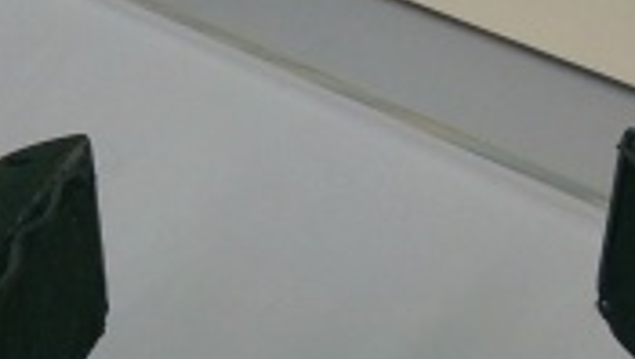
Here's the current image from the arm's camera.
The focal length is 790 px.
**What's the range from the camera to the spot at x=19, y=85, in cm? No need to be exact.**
Roughly 22 centimetres

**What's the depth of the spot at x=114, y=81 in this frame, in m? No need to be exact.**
Roughly 0.22 metres

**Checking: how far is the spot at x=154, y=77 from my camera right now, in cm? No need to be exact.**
Roughly 22 centimetres

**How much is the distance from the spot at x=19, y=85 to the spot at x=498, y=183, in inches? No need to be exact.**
Roughly 5 inches

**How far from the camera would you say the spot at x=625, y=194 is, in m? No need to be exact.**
Roughly 0.10 metres

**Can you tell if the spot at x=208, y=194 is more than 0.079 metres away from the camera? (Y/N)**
Y

